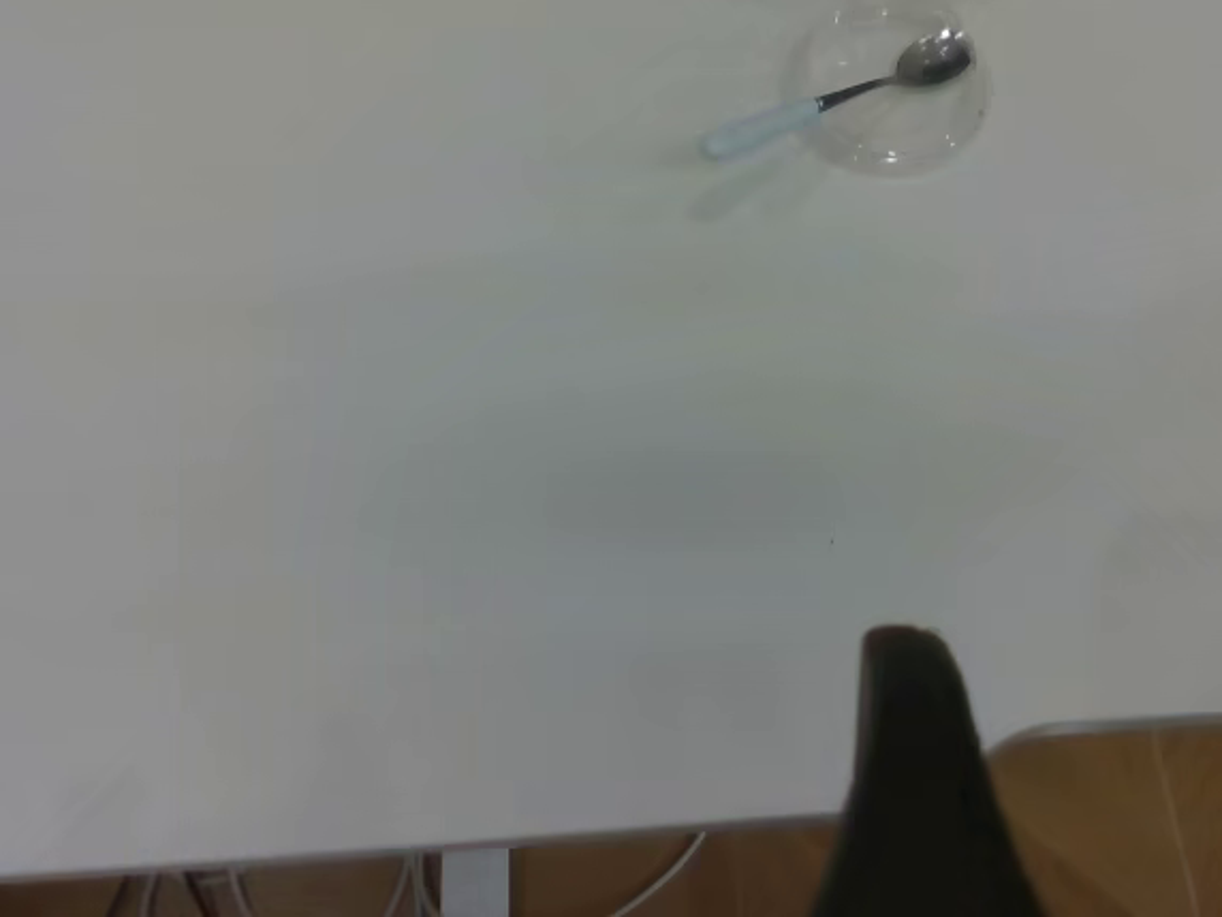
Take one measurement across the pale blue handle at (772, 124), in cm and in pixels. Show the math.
Real span ≈ 5.4 cm
Edges: (703, 152), (816, 107)
Span in pixels = √((816 - 703)² + (152 - 107)²) = 122 px
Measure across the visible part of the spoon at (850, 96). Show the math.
Real span ≈ 12.8 cm
Edges: (712, 157), (971, 44)
Span in pixels = √((971 - 712)² + (157 - 44)²) = 283 px
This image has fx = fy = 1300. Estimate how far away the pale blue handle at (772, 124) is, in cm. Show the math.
Distance = focal length · real span / span in pixels = 1300 · 5.4 / 122 = 57.5 cm
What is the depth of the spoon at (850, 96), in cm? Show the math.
Distance = focal length · real span / span in pixels = 1300 · 12.8 / 283 = 58.8 cm
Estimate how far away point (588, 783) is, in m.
0.46
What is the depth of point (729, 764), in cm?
45.8
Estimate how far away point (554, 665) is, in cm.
47.3
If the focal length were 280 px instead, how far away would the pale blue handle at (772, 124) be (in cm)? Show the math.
Distance = focal length · real span / span in pixels = 280 · 5.4 / 122 = 12.4 cm
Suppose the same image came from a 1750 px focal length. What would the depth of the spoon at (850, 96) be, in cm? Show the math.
Distance = focal length · real span / span in pixels = 1750 · 12.8 / 283 = 79.2 cm
